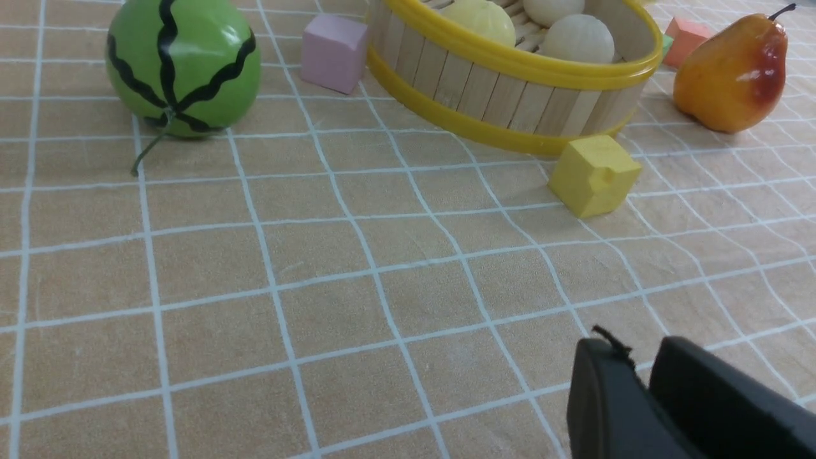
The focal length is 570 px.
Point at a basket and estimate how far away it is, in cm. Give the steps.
Location: (523, 101)
Endpoints: (375, 77), (649, 77)
Apparent span = 649 - 375 = 274 px
Real span ≈ 18.1 cm
Depth = focal length * real span / apparent span = 570 * 18.1 / 274 = 37.7 cm
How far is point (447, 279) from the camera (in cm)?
28.2
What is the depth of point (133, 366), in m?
0.214
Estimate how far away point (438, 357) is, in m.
0.249
